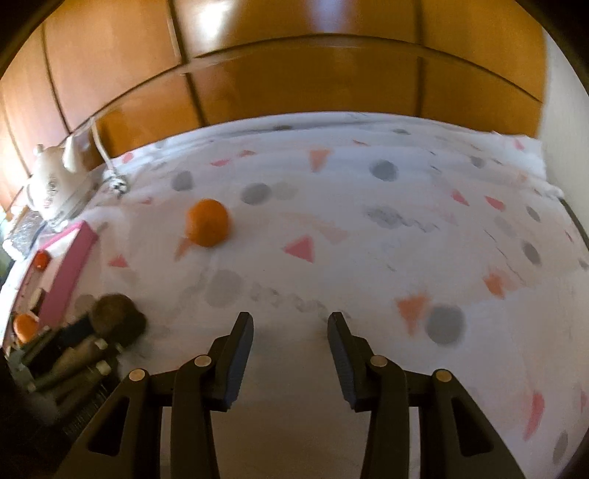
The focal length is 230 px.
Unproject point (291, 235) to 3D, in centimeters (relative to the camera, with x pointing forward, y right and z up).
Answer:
(18.0, 0.2, 1.6)

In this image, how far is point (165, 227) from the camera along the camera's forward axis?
0.679 feet

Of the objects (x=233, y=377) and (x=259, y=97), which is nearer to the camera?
(x=233, y=377)

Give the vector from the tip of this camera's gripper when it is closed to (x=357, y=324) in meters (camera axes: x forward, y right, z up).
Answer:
(-0.003, 0.039, -0.003)

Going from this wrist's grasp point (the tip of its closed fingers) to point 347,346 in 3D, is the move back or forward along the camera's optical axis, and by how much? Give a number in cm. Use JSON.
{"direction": "back", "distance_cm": 4.3}

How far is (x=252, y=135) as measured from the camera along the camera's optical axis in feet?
1.00

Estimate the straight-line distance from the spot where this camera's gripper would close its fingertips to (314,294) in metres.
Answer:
0.02

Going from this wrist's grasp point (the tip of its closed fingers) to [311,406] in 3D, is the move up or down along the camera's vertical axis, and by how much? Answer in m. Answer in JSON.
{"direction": "down", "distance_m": 0.041}

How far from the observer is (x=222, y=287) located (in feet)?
0.51

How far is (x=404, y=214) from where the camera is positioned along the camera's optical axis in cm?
17.9

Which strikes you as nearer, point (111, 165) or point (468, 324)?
point (468, 324)

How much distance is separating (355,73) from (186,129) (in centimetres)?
30.8

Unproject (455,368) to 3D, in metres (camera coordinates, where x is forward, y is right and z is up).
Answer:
(0.094, 0.097, -0.065)

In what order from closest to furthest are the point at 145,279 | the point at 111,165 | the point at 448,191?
the point at 145,279 → the point at 448,191 → the point at 111,165

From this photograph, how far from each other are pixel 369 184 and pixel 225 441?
236 millimetres

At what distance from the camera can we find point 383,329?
0.395 feet

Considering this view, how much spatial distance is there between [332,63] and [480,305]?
0.36 metres

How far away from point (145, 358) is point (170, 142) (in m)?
0.35

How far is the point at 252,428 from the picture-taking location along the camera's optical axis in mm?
93

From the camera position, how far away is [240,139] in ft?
1.00

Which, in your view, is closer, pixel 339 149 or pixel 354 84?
pixel 339 149

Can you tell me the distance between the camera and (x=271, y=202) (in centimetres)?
20.8

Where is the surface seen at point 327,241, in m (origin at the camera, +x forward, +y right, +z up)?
(0.171, 0.029, 0.012)

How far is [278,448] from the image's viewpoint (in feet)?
0.28

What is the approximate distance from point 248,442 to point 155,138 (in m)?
0.48

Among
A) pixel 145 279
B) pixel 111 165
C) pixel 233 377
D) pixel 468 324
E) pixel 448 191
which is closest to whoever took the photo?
pixel 233 377

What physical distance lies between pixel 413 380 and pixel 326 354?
0.06 meters
